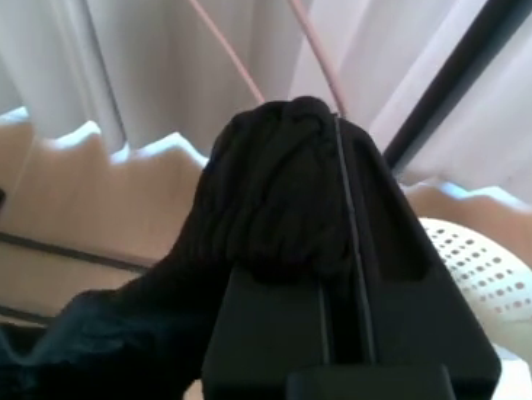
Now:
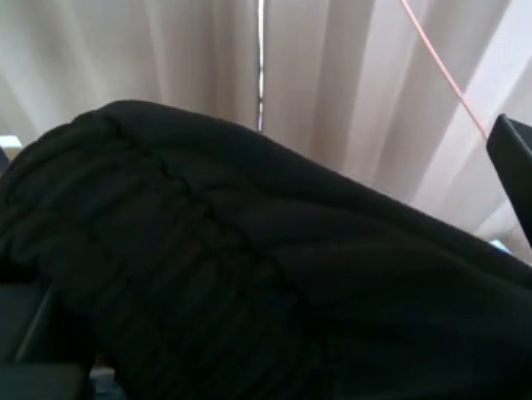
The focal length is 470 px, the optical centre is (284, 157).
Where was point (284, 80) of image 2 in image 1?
out of view
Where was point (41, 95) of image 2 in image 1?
out of view
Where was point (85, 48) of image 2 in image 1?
out of view
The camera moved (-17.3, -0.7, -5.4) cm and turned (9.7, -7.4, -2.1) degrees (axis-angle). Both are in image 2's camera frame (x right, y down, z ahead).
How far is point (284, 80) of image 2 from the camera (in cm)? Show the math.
Same point in image 1: out of view, so can't triangulate
Estimated depth ≈ 106.2 cm
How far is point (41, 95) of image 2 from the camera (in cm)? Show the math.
Same point in image 1: out of view, so can't triangulate
Estimated depth ≈ 128.1 cm
